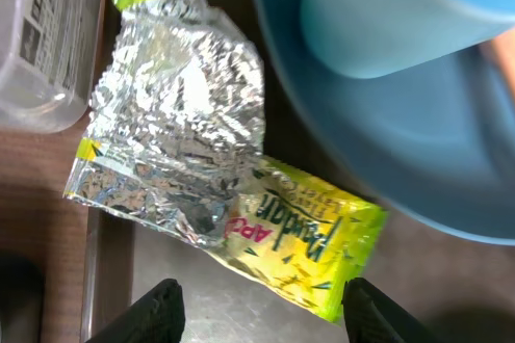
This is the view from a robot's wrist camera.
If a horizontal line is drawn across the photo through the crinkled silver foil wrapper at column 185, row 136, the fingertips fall below it.
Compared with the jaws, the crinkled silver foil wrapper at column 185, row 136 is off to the left.
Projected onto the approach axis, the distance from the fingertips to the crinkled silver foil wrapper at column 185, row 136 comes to 4 cm.
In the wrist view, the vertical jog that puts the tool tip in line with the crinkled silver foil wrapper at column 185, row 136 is 3 cm up.
